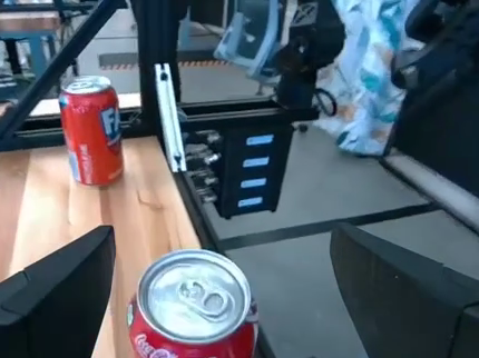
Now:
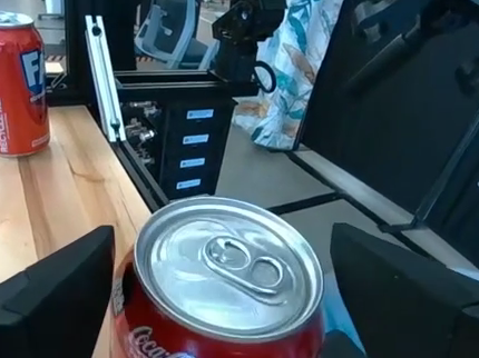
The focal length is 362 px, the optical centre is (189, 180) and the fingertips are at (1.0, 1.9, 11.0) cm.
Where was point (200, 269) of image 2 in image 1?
[175, 300]
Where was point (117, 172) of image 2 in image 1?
[175, 202]
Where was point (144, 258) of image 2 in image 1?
[143, 293]
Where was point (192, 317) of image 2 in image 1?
[166, 329]
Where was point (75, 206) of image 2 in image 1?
[138, 232]
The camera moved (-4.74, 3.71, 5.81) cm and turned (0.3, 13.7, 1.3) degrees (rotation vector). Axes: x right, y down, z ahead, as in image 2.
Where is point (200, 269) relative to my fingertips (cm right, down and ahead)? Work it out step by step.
In image 1: (175, 300)
Lens distortion: small
With the camera's turn undone = (175, 300) rotated by (-0.3, -13.7, -1.3) degrees = (89, 308)
Shift in x = 89 - 200 = -111 px
Pixels from centre = 89 - 189 = -100 px
Depth = (focal length * move right - pixels from centre * move ahead) / shift = (362 * (-4.74) - (-100) * 5.81) / (-111) = (-1715.88 - (-581)) / (-111) = -1134.88 / (-111) = 10.2 cm
Right of the camera = (x - centre x) * depth / focal length = (200 - 189) * 10.2 / 362 = 0.3 cm
Down from the camera = (y - centre y) * depth / focal length = (269 - 180) * 10.2 / 362 = 2.5 cm
Offset = (right, down, depth) - fingertips = (0.3, 2.5, 10.2) - (1.0, 1.9, 11.0) = (-0.7, 0.6, -0.8) cm
Between the fingers? yes
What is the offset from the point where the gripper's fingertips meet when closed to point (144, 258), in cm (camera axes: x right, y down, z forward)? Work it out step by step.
In image 1: (143, 293)
Lens distortion: small
With the camera's turn undone = (143, 293) rotated by (-0.3, -13.7, -1.3) degrees = (53, 304)
Shift in x = 53 - 144 = -91 px
Pixels from centre = 53 - 189 = -136 px
Depth = (focal length * move right - pixels from centre * move ahead) / shift = (362 * (-4.74) - (-136) * 5.81) / (-91) = (-1715.88 - (-790.16)) / (-91) = -925.72 / (-91) = 10.2 cm
Right of the camera = (x - centre x) * depth / focal length = (144 - 189) * 10.2 / 362 = -1.3 cm
Down from the camera = (y - centre y) * depth / focal length = (258 - 180) * 10.2 / 362 = 2.2 cm
Offset = (right, down, depth) - fingertips = (-1.3, 2.2, 10.2) - (1.0, 1.9, 11.0) = (-2.3, 0.3, -0.8) cm
Between the fingers? maybe
